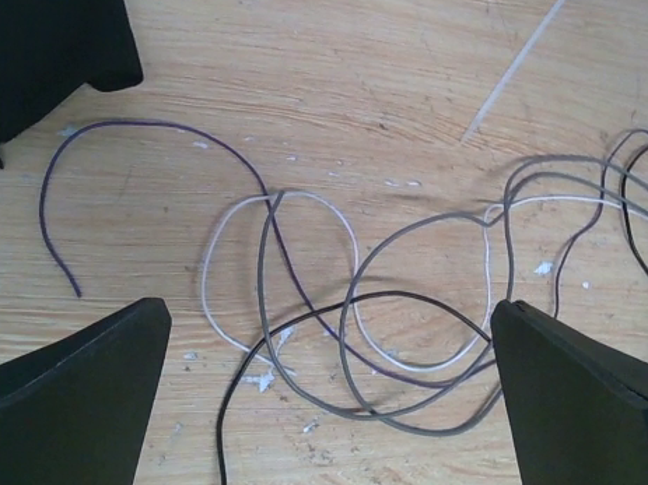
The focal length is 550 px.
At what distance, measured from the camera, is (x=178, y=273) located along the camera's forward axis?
0.281 m

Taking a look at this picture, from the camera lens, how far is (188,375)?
0.269m

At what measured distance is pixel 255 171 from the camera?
1.015ft

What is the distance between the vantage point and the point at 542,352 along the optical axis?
0.368 feet

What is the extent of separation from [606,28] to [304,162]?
1.007 ft

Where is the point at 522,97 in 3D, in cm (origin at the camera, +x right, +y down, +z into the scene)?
(14.5, -10.6, 39.8)

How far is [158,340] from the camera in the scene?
14.1cm

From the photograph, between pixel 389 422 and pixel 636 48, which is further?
pixel 636 48

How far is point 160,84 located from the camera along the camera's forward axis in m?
0.306

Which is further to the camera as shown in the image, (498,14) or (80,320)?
(498,14)

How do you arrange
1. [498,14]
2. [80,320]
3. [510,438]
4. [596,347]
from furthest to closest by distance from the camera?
[498,14], [510,438], [80,320], [596,347]

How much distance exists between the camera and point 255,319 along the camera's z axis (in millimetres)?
288

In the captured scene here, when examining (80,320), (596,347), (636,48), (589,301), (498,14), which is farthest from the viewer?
(636,48)

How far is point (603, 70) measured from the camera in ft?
1.433

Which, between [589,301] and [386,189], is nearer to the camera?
[386,189]

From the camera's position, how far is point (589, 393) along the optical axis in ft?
0.300

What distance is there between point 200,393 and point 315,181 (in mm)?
135

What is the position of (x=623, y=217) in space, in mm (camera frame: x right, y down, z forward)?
(220, -18, 399)

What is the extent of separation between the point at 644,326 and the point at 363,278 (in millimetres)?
214

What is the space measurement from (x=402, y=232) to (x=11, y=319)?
0.211 m

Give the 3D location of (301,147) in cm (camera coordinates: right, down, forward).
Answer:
(-1.3, -5.6, 32.6)

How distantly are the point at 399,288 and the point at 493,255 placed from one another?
0.073 meters

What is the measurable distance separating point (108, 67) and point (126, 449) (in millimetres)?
210
